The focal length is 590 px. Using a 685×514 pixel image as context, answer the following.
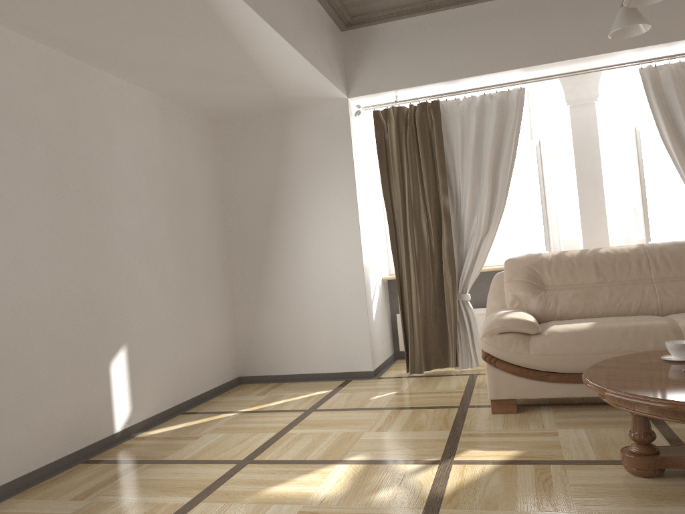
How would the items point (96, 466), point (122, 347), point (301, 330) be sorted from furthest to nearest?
point (301, 330) → point (122, 347) → point (96, 466)

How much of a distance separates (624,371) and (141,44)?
3017mm

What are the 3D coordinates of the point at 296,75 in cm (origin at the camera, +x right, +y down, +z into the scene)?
(-32, -128, 418)

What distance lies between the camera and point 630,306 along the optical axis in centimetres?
367

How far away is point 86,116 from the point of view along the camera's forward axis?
357cm

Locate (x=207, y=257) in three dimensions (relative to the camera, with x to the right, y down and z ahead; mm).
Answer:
(-1097, 3, 4826)

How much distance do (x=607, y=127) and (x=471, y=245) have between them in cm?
167

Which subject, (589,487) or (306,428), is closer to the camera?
(589,487)

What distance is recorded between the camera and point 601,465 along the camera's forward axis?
248cm

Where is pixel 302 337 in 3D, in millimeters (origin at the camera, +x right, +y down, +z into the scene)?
(-335, 679, 4998)

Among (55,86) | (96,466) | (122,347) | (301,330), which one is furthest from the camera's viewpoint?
(301,330)

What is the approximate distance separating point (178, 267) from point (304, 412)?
1.44m

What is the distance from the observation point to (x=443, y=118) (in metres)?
4.84

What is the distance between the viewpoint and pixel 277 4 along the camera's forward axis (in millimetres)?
3463

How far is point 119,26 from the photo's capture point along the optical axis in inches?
123

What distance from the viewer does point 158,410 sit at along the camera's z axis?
3.99 m

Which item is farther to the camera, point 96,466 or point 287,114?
point 287,114

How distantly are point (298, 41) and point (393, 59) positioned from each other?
1240mm

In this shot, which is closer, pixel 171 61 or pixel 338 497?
pixel 338 497

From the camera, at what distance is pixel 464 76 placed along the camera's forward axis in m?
4.61

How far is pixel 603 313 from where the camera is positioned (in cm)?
372

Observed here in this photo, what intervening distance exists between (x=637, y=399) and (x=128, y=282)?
2991 mm

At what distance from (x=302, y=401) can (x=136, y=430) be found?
1128mm
